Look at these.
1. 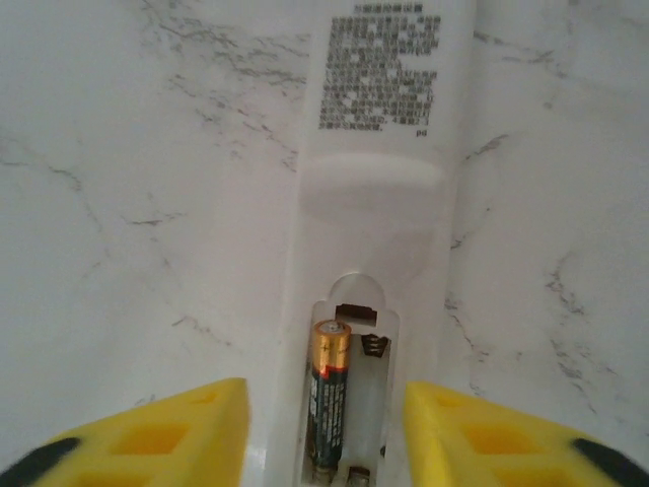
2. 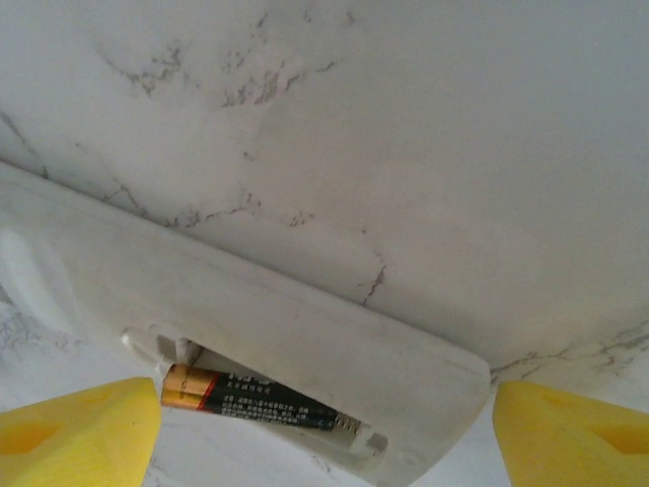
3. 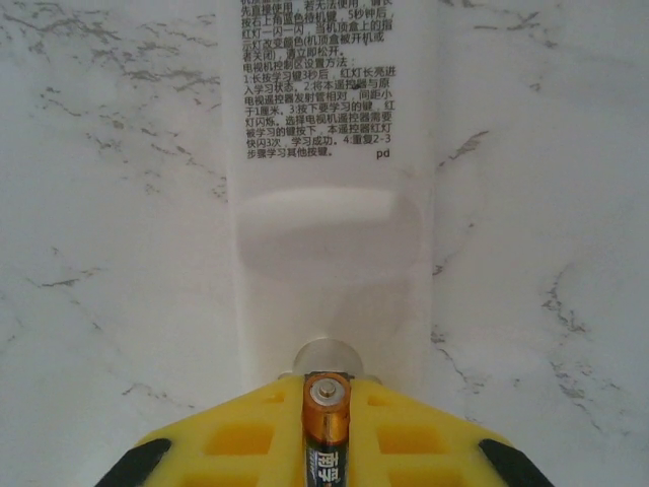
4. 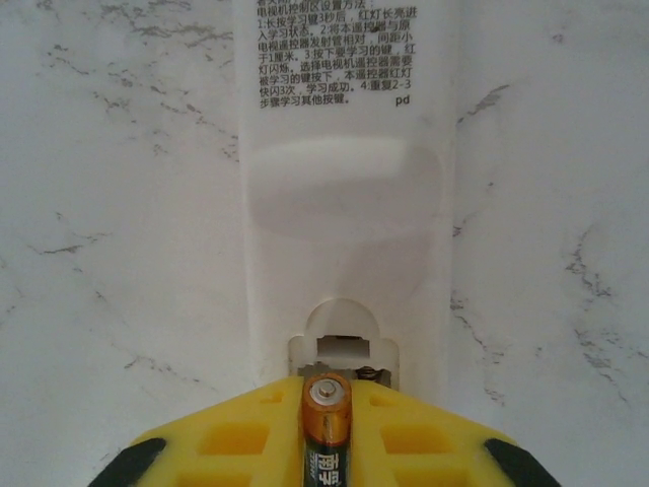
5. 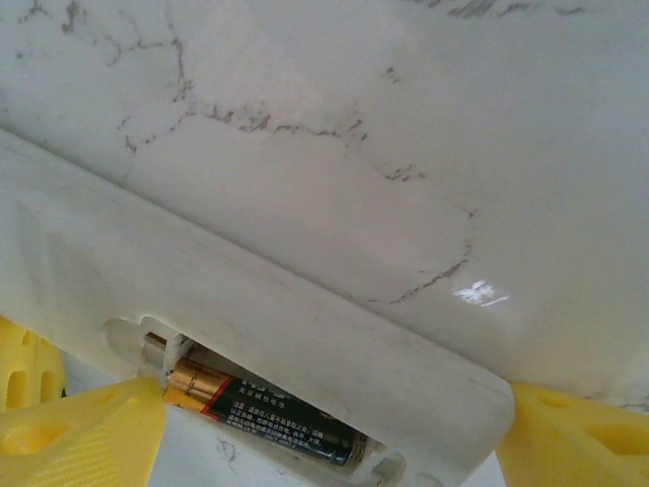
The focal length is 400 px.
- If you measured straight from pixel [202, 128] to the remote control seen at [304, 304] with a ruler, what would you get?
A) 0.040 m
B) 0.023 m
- A
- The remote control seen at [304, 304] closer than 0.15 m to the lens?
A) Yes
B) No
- A
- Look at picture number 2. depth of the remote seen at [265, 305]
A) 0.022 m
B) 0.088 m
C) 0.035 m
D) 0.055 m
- B
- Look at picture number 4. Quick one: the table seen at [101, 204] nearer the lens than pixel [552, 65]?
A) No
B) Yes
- A
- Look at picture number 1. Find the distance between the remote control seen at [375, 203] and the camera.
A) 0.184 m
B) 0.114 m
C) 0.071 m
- B
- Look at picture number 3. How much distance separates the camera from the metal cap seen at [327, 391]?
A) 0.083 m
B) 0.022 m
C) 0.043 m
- A
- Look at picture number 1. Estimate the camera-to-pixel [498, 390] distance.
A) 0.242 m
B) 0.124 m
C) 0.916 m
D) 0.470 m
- B
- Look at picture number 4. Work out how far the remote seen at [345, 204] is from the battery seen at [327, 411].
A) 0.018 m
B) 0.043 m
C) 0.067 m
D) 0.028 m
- B
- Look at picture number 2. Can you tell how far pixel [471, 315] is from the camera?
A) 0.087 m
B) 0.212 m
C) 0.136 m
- A
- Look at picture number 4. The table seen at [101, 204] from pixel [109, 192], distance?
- 0.004 m.
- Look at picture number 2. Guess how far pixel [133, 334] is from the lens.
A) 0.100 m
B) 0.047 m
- A
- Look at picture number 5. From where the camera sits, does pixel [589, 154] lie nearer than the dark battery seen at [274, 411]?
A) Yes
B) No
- A
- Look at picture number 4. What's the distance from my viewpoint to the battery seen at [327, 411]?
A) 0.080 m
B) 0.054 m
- A
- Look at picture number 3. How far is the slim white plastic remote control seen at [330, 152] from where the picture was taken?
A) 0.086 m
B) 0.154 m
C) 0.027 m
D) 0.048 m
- A
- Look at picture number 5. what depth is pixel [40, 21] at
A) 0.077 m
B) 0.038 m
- A
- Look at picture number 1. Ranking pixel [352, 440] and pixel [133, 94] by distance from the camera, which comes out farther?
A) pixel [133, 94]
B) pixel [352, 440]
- A
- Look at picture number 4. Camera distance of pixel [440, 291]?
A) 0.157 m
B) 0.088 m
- B
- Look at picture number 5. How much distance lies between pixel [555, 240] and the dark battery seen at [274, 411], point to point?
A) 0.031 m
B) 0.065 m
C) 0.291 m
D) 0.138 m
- B
